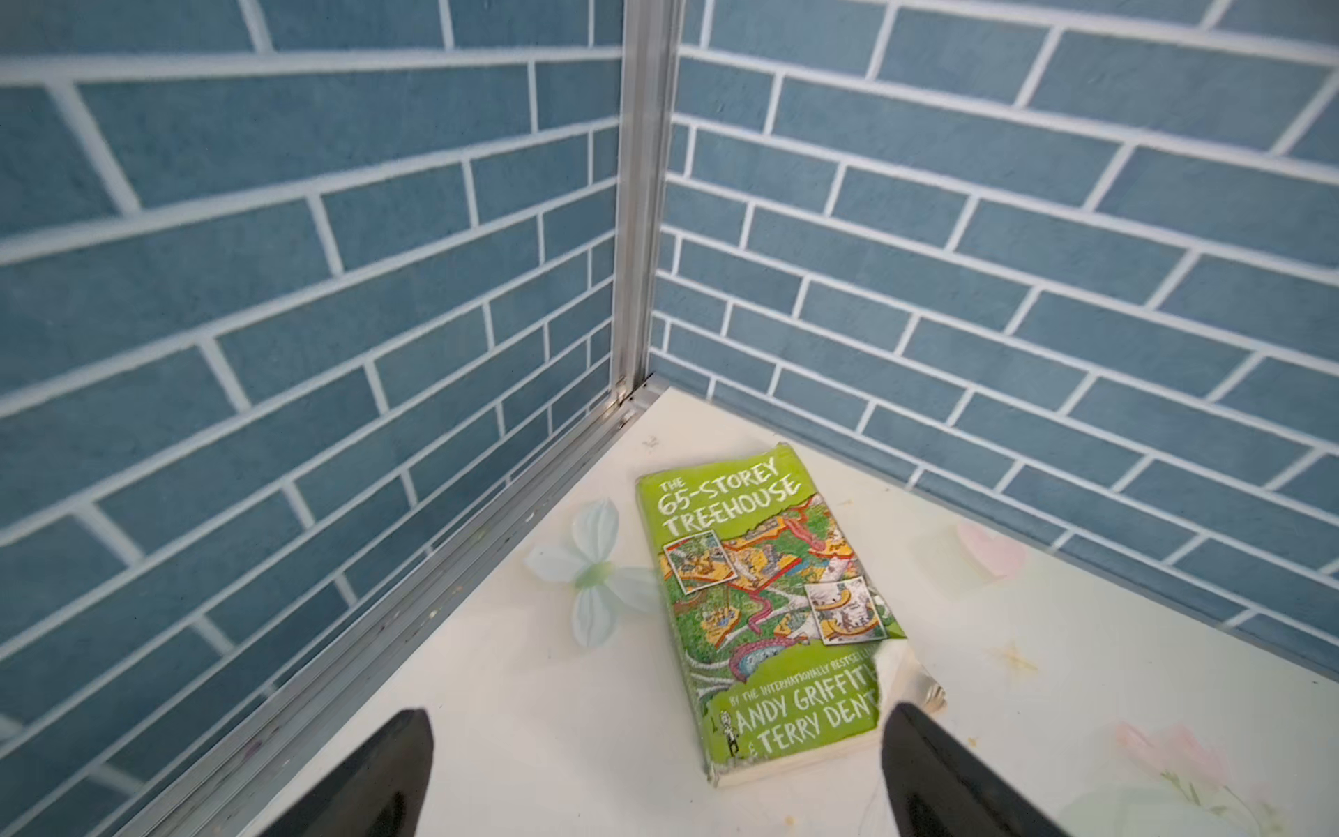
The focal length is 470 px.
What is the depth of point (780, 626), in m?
0.28
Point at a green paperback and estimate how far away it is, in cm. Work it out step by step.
Position in the image: (768, 602)
Edge pixels: (743, 459), (819, 756)
Apparent size = √((819 − 743)² + (756 − 459)²) = 307 px
Actual size ≈ 19.4 cm
Distance = focal length × actual size ÷ apparent size = 470 × 19.4 ÷ 307 = 29.7 cm
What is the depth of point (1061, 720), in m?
0.29
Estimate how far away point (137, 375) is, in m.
0.18
